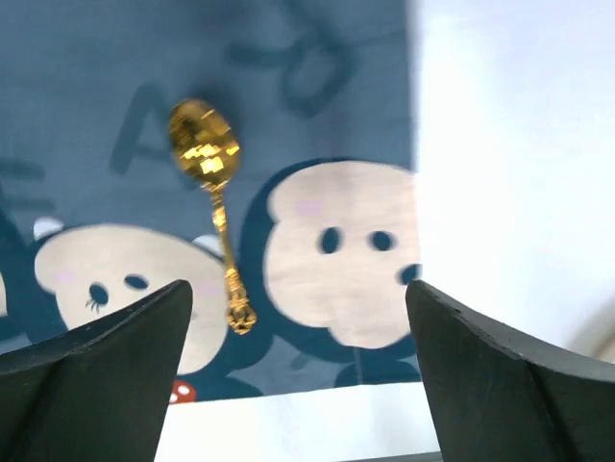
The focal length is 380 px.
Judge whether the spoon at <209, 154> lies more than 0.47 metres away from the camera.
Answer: No
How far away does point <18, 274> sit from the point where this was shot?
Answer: Approximately 0.254 metres.
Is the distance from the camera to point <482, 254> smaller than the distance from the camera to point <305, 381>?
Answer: Yes
